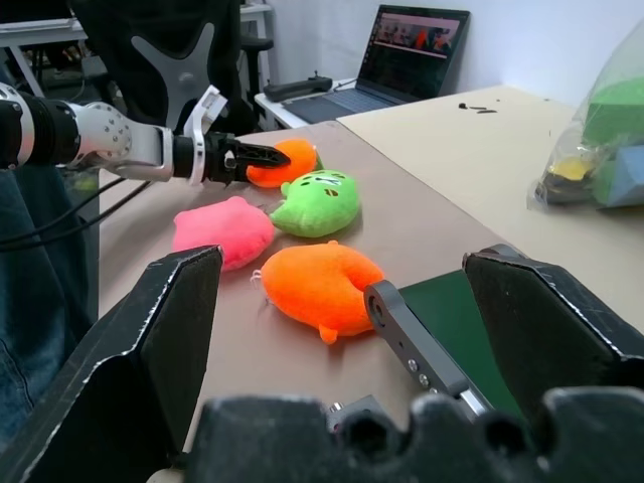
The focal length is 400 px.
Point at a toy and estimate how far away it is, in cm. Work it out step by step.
Position in the image: (316, 282)
Opposite edges: (300, 321), (351, 249)
Size in pixels = √((351 - 300)² + (321 - 249)²) = 88 px
Actual size ≈ 7.4 cm
Depth = focal length · actual size / size in pixels = 400 · 7.4 / 88 = 33.6 cm
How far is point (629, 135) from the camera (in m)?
0.40
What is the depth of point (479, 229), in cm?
43.5
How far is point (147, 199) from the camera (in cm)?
49.7
